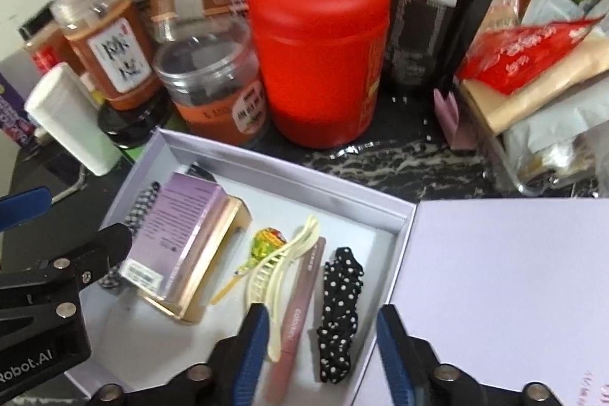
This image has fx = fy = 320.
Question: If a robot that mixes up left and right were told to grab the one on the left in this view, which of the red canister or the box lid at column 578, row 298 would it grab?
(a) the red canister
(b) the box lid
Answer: (b)

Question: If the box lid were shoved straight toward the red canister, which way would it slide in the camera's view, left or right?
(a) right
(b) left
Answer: (b)

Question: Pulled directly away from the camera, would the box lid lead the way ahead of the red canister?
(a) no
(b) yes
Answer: (a)

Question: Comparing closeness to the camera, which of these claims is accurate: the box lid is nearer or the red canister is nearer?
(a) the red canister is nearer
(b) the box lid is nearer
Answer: (b)

